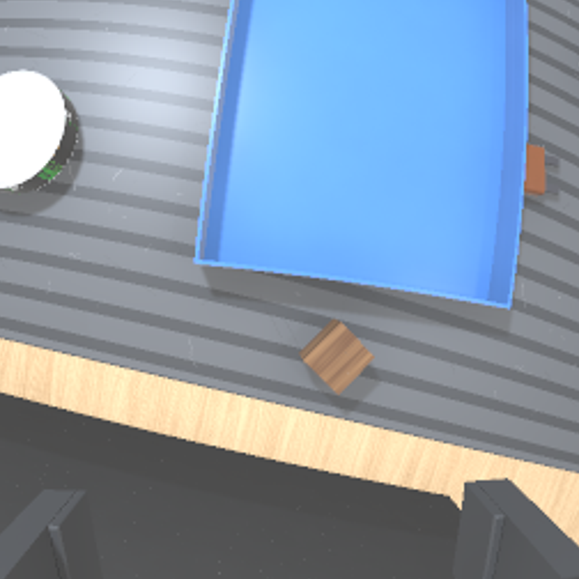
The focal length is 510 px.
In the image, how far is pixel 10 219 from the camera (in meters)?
0.327

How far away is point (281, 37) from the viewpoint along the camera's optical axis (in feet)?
1.101

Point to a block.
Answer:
[336, 354]

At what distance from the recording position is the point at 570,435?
1.185ft

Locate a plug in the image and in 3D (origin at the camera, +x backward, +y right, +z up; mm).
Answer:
[536, 171], at (-338, 179, 93)

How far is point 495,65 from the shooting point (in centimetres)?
34.7

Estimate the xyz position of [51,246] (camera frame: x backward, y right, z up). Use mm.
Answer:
(-330, -165, 35)

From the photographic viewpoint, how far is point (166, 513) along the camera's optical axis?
0.684m

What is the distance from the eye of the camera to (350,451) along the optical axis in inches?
41.80

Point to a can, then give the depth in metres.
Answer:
(17, 132), 0.293 metres

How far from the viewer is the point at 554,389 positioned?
0.359m

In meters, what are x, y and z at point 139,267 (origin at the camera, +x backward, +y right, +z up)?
(-0.335, -0.101, 0.017)

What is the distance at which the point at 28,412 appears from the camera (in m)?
0.933

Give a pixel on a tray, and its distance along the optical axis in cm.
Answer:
(368, 113), 34.1 cm
